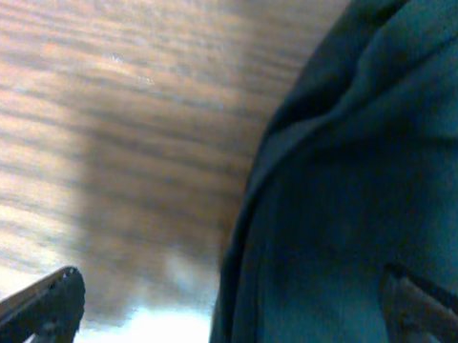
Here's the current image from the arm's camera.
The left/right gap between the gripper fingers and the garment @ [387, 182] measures 6.0 cm to the right.
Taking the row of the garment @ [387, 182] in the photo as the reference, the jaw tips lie below it.
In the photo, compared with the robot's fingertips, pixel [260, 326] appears lower.
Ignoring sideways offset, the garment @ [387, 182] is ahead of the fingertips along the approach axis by 2.8 cm.
